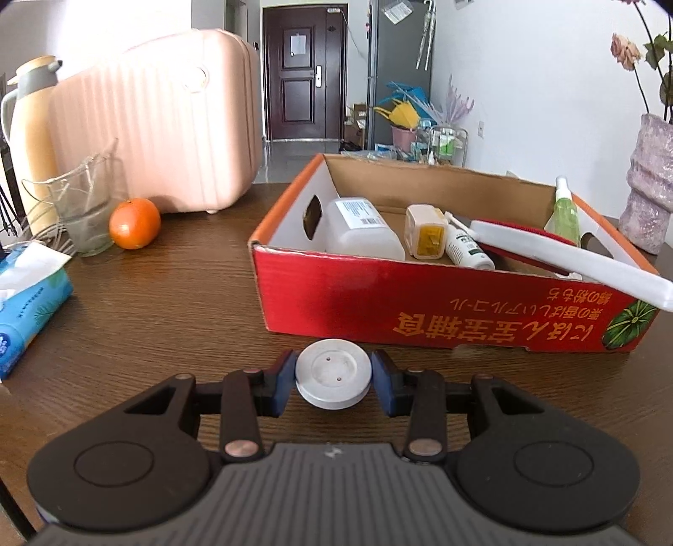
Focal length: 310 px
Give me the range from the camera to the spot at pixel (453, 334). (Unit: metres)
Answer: 0.191 metres
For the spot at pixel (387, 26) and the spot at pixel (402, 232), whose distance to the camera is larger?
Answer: The spot at pixel (387, 26)
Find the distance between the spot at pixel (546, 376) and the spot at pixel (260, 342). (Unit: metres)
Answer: 0.204 metres
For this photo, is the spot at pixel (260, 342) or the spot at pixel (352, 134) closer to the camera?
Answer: The spot at pixel (260, 342)
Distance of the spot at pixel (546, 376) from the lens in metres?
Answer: 0.177 metres
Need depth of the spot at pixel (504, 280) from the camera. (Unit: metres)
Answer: 0.158 metres
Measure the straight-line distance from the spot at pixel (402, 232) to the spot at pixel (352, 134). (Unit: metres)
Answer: 3.890 metres
